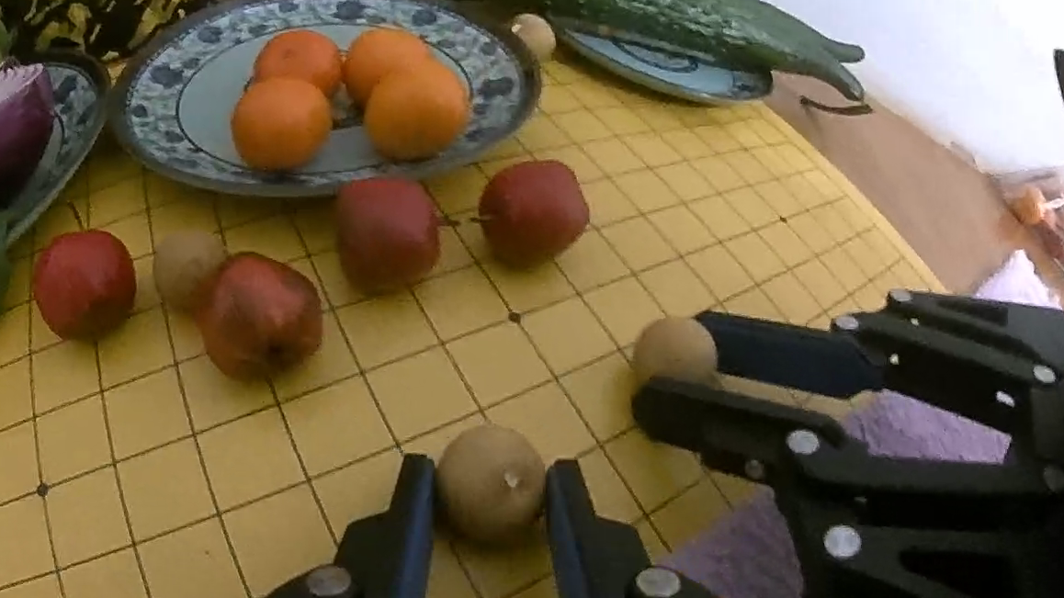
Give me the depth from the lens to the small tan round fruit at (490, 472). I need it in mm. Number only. 109
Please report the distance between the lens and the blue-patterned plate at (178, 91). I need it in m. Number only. 0.20
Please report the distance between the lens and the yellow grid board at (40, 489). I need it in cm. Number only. 11
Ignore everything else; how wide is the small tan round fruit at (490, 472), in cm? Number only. 2
